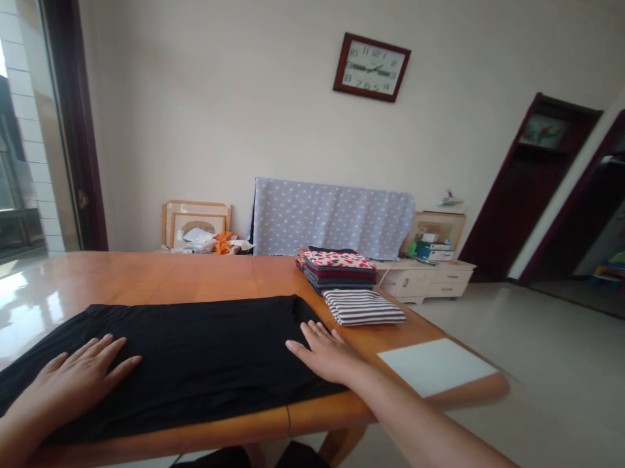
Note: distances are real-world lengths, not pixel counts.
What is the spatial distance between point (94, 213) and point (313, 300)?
151.6 cm

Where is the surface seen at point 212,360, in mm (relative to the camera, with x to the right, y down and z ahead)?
(-179, 302, 360)

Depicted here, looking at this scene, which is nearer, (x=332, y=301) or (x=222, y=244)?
(x=332, y=301)

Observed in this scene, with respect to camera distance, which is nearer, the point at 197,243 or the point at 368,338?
the point at 368,338

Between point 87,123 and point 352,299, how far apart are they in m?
1.683

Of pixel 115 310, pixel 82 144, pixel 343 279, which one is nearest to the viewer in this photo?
pixel 115 310

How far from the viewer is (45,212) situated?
110.0cm

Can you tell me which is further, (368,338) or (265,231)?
(265,231)

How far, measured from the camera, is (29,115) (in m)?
0.884

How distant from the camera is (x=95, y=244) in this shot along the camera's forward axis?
47.56 inches

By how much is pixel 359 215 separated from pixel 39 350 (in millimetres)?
1795

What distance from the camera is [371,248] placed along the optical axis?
6.526 feet

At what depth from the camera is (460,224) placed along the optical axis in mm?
2713

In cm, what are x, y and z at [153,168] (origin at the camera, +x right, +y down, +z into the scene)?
(-121.3, -66.7, 148.8)

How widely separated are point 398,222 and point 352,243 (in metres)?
0.473

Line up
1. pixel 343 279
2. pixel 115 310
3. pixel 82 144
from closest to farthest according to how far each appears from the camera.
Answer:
pixel 115 310 → pixel 343 279 → pixel 82 144

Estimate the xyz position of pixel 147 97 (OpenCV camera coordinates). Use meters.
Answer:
(-1.064, -1.170, 1.263)

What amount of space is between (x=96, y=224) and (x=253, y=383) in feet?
5.224

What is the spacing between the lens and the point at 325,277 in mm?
683

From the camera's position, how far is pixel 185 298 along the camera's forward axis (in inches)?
21.73

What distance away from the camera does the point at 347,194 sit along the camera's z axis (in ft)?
5.604

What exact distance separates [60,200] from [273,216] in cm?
129.1

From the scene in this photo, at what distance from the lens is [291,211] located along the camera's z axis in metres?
1.559
